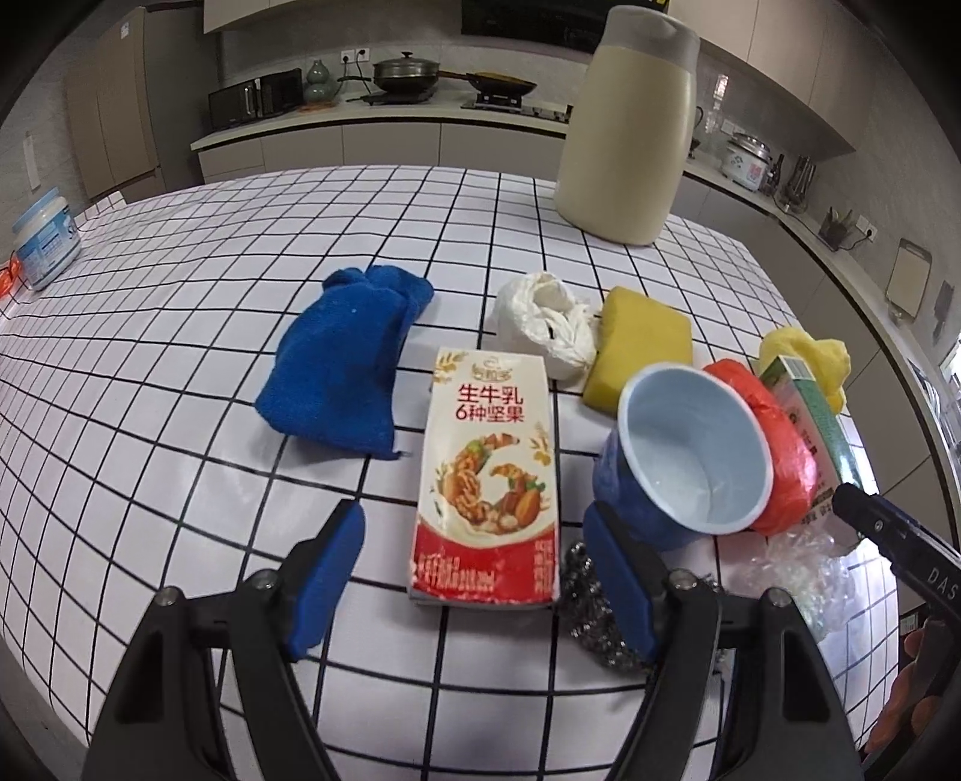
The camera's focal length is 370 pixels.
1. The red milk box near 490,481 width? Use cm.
Roughly 4.9 cm.
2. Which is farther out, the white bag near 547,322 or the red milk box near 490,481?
The white bag is further.
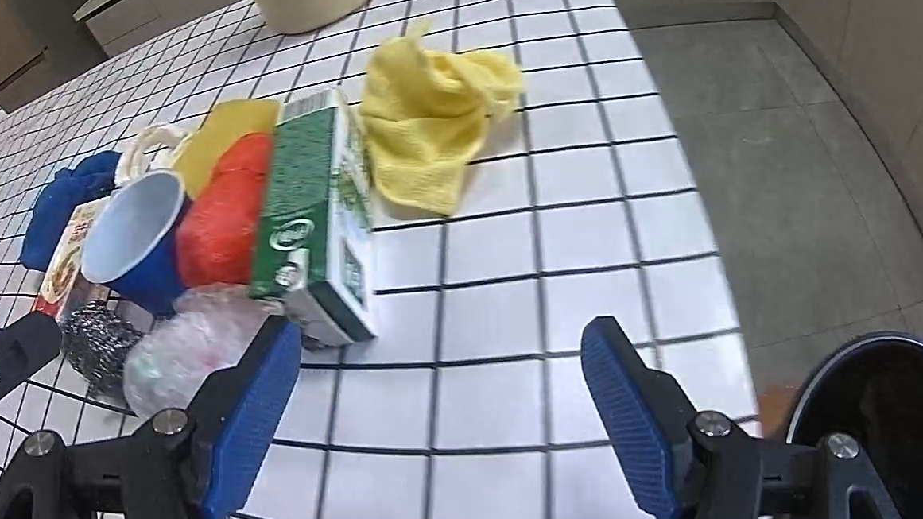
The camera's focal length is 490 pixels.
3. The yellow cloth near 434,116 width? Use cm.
Roughly 7.6 cm.
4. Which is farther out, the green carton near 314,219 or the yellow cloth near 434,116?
The yellow cloth is further.
